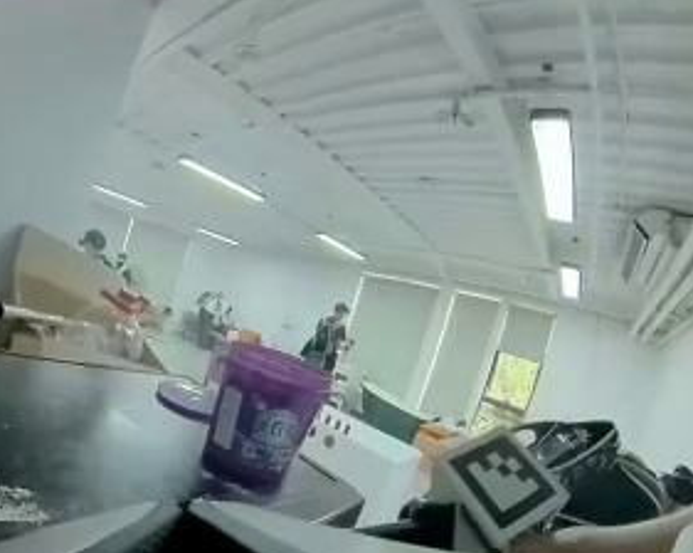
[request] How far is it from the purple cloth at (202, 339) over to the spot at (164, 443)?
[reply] This photo doesn't show any purple cloth.
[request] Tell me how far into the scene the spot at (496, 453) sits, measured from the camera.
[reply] Its depth is about 0.8 feet.
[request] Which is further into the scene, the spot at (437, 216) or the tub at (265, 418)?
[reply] That would be the spot at (437, 216).
